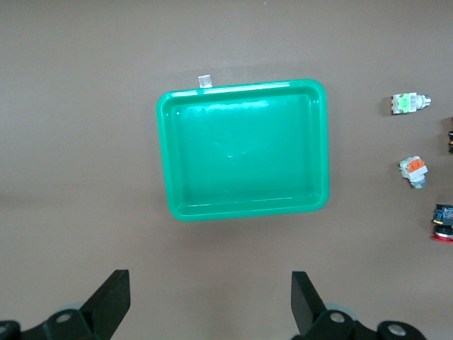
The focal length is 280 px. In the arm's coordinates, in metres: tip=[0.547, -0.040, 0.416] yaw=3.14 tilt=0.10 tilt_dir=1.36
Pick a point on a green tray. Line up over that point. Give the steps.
Green tray: pixel (244, 148)
Going straight down, the gripper lands at: (227, 164)
Gap right in the picture ≈ 0.036 m
Gap up in the picture ≈ 0.033 m
Picture right, in the arm's axes = (cos(yaw), sin(yaw)) = (cos(3.14), sin(3.14)) = (-1.000, 0.002)
Picture up, in the arm's axes = (-sin(yaw), cos(yaw)) = (-0.002, -1.000)
Move = gap right * picture right + gap up * picture up = 0.036 * (-1.000, 0.002) + 0.033 * (-0.002, -1.000) = (-0.036, -0.033) m
Target = tip + move = (0.547, -0.040) + (-0.036, -0.033) = (0.511, -0.073) m
Length of the move = sqrt((-0.036)^2 + (-0.033)^2) = 0.049 m
Lined up before moving (within 0.02 m)? 0.049 >= 0.02, so no
